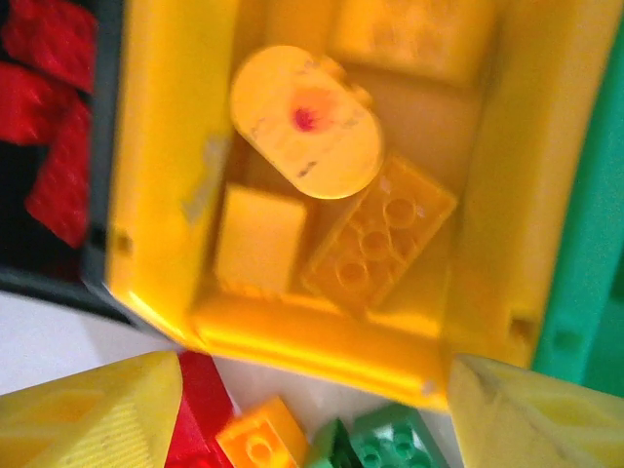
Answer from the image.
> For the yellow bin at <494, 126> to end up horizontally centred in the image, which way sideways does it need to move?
Left
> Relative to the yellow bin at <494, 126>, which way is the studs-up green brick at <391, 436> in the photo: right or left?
Left
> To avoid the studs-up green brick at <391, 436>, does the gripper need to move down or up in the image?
Up
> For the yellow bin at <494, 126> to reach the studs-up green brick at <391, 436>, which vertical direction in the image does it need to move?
Down
